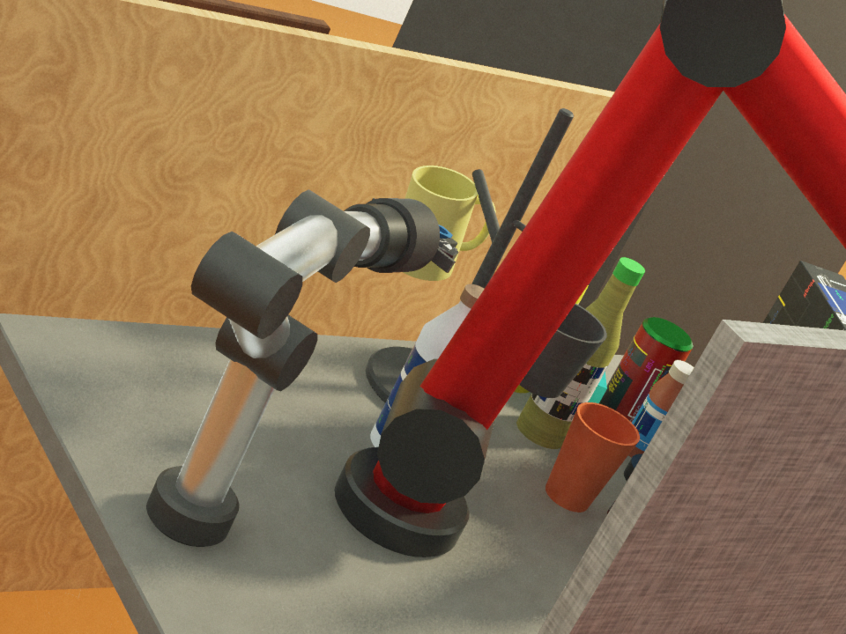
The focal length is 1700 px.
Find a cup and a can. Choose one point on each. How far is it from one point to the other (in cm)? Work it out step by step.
Cup: at (589, 455), depth: about 177.4 cm
Can: at (645, 364), depth: about 200.1 cm
Offset in the image plane: about 12.4 cm
Depth offset = 200.1 - 177.4 = 22.7 cm
Straight-line distance = sqrt(offset in the image plane^2 + depth offset^2) = sqrt(12.4^2 + 22.7^2) = 25.9 cm
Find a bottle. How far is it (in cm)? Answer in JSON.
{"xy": [560, 411], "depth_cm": 188.6}
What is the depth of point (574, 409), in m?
1.887
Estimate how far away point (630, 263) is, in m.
1.836
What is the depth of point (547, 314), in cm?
151.8
